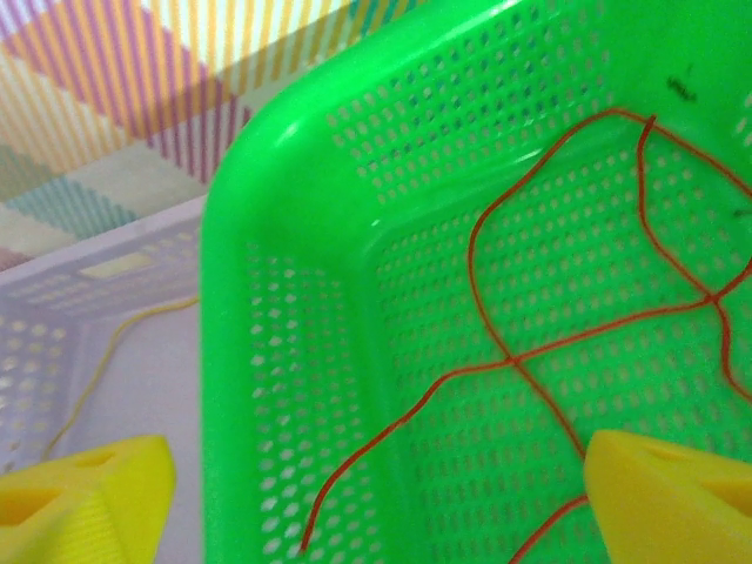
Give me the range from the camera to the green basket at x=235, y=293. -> 207 mm
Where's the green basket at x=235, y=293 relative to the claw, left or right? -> left
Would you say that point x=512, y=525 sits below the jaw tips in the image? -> yes
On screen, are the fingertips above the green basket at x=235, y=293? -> no
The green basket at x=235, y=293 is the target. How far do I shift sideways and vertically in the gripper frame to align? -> 63 mm left and 23 mm down
